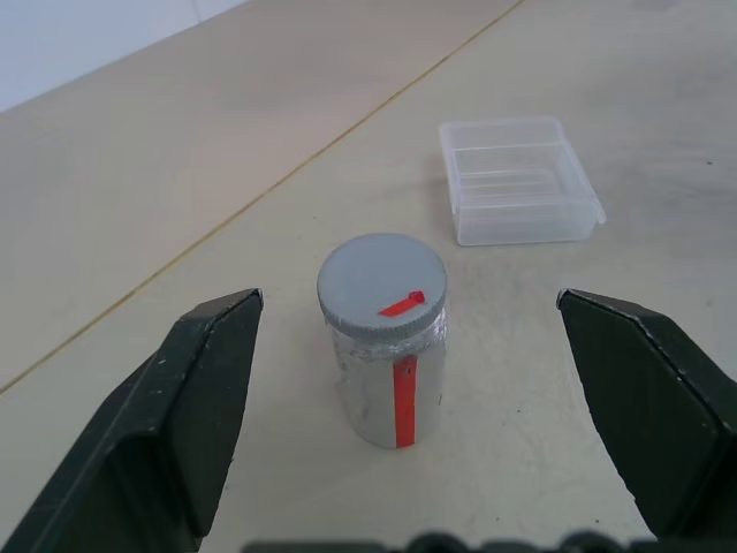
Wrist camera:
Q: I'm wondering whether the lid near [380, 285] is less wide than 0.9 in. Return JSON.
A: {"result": false}
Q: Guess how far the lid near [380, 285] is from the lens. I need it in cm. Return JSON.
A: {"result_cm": 16.2}
